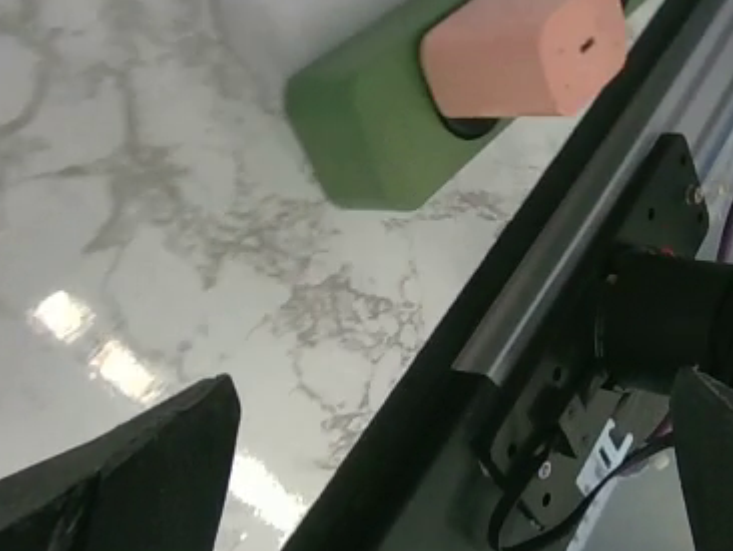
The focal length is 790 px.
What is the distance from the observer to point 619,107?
37.6 centimetres

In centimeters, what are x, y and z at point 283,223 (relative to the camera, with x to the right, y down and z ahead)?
(-2.4, -1.5, 24.0)

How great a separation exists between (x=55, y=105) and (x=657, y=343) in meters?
0.241

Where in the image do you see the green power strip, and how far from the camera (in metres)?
[379,113], 0.222 metres

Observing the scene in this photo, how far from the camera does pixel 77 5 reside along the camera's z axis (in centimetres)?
19.4

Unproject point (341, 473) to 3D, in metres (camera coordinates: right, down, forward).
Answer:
(-0.008, 0.068, 0.272)

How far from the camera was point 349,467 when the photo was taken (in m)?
0.275

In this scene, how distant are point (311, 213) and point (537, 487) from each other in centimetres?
16.1

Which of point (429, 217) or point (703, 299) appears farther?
point (703, 299)

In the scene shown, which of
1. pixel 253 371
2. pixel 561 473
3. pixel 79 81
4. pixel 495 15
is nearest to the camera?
pixel 79 81

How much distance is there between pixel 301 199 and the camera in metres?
0.243

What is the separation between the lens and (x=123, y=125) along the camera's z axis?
20.4 cm

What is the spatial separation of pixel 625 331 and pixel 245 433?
0.571ft

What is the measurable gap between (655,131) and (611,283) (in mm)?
95

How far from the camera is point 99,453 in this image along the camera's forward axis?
0.107 m

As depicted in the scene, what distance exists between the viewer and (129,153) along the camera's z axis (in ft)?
0.675

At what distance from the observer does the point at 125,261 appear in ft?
0.685

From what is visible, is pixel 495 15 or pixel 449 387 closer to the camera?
pixel 495 15
